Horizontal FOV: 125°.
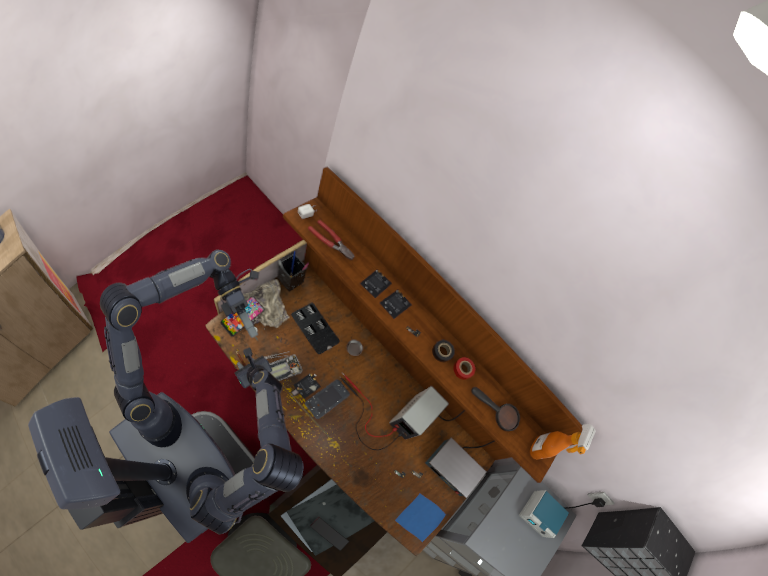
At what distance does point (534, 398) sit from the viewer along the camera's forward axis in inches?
36.27

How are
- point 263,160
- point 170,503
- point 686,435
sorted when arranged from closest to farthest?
point 686,435 < point 170,503 < point 263,160

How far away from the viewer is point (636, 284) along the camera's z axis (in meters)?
0.580

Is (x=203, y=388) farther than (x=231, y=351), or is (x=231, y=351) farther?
(x=203, y=388)

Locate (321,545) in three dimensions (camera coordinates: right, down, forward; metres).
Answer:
(-0.263, 1.084, 1.191)

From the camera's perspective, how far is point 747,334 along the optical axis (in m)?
0.419

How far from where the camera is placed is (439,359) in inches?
38.21

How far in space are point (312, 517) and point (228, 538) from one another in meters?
0.374

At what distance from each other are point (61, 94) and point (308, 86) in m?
1.261

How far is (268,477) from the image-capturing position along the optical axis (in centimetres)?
61.9

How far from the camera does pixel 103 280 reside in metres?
1.811

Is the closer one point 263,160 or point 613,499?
point 613,499

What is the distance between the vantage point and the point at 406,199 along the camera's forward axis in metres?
0.917

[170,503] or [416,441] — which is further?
[416,441]

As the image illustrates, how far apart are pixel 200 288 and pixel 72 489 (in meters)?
1.880

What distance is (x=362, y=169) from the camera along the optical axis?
96.9 centimetres

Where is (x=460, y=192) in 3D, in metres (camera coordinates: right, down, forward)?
(0.178, -0.222, 0.784)

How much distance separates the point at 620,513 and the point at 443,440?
77.0 cm

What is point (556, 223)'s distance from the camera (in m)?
0.652

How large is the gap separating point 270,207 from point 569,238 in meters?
2.275

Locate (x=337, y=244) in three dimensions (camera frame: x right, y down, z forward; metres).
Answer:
(-0.144, -0.135, 1.077)

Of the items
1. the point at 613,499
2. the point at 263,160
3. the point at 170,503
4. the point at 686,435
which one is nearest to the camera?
the point at 686,435

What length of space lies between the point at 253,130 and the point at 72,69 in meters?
1.367
